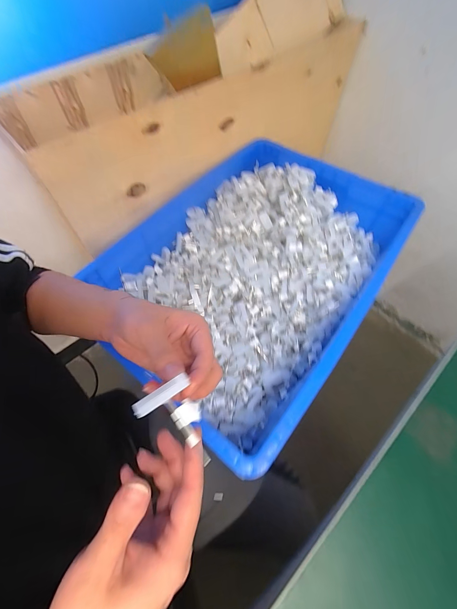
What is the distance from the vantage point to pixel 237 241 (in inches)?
23.04

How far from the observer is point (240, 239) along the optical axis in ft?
1.915

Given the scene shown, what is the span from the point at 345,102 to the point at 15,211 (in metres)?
0.901

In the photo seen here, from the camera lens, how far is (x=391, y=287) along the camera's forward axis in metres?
1.069

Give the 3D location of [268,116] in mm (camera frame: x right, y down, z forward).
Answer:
(93, -436, 610)

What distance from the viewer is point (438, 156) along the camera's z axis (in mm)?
749

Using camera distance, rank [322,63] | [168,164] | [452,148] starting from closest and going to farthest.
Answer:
[168,164], [322,63], [452,148]

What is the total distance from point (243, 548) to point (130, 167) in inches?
27.09

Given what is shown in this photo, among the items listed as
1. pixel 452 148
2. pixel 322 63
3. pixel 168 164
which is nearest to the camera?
pixel 168 164

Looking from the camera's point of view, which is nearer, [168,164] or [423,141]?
[168,164]

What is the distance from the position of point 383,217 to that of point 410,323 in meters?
0.706

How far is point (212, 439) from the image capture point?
1.069ft

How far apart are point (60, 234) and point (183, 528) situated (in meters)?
0.674

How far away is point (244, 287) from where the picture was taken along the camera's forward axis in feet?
1.903

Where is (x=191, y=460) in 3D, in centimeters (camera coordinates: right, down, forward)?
(-2.9, 12.4, 21.0)

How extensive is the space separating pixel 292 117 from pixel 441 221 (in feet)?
1.831

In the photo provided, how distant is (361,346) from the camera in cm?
120.7

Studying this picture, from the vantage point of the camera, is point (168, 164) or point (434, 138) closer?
point (168, 164)

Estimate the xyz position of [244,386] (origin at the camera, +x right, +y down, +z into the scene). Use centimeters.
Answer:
(3.1, 16.1, 51.7)

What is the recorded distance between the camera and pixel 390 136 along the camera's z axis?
0.769 metres

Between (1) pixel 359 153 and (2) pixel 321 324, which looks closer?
(2) pixel 321 324

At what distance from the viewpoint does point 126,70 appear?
1.707 ft

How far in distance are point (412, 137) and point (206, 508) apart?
3.401 ft
